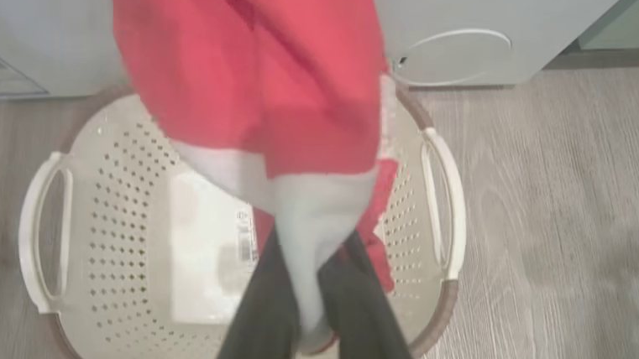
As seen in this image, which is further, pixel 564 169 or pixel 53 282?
pixel 564 169

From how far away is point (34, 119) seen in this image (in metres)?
0.49

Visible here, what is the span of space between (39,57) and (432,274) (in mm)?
405

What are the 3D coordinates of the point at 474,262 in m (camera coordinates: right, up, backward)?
(0.177, -0.095, -0.464)

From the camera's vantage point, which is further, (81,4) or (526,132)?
(526,132)

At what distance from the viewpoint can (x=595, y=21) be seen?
0.40 metres

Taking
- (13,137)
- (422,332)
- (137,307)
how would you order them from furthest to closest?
(13,137), (137,307), (422,332)

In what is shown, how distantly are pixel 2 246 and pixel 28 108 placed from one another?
0.16 metres

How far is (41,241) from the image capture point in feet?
1.03

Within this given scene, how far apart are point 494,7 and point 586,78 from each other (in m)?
0.28

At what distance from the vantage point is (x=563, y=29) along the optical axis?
374mm

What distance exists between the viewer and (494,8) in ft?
1.12

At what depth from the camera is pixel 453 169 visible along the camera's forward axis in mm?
304

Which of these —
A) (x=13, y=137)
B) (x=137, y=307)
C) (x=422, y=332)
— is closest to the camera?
(x=422, y=332)

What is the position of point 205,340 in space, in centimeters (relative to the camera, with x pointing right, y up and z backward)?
(-11.5, -16.2, -41.3)

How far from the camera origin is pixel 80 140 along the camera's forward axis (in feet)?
1.12

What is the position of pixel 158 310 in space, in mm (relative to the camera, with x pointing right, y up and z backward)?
(-169, -138, -431)

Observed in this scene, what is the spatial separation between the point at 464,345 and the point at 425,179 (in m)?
0.22

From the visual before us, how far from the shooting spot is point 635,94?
0.53 metres

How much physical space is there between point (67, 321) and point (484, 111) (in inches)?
19.18

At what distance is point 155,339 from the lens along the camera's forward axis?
0.40 m

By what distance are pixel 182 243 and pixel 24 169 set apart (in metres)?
0.21

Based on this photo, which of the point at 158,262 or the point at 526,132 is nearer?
the point at 158,262
